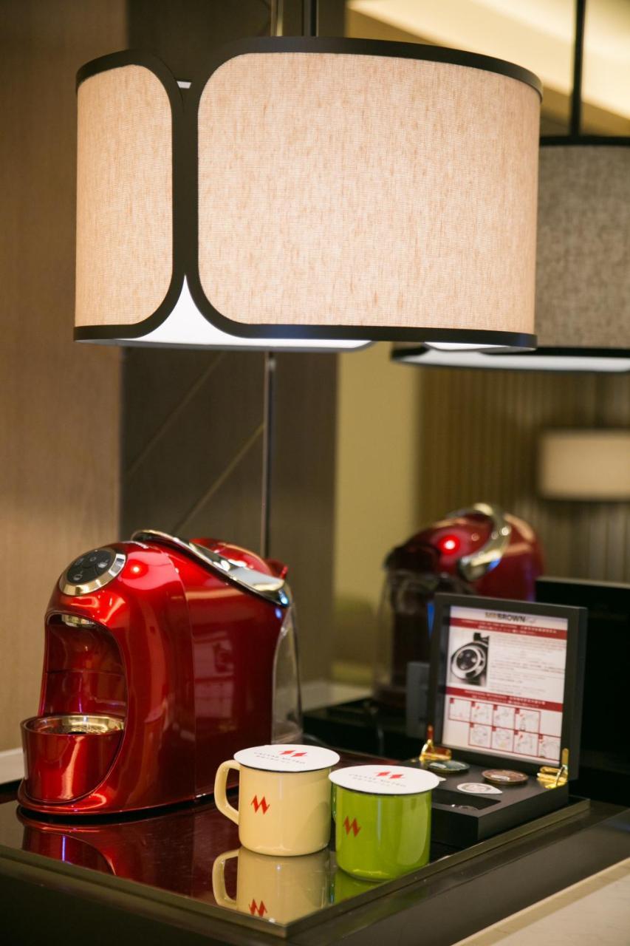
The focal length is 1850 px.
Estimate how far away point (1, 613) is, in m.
2.06
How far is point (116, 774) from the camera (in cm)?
173.2
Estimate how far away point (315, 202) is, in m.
1.46
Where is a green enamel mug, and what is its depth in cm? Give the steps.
Pixel: (382, 819)
Edges: (377, 880), (387, 766)
Size in pixels = √((387 − 377)² + (880 − 766)²) = 114 px
Actual size ≈ 10.0 cm
Distance from the camera = focal length × actual size ÷ size in pixels = 1850 × 10.0 ÷ 114 = 162.3 cm
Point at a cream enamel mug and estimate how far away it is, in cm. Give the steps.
Pixel: (280, 797)
Edges: (240, 750), (322, 848)
Size in pixels = √((322 − 240)² + (848 − 750)²) = 128 px
Actual size ≈ 11.3 cm
Distance from the camera = focal length × actual size ÷ size in pixels = 1850 × 11.3 ÷ 128 = 163.3 cm
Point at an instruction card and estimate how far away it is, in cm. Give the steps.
Pixel: (504, 684)
Edges: (498, 612), (512, 757)
Size in pixels = √((512 − 498)² + (757 − 612)²) = 146 px
Actual size ≈ 14.8 cm
Distance from the camera = focal length × actual size ÷ size in pixels = 1850 × 14.8 ÷ 146 = 187.5 cm
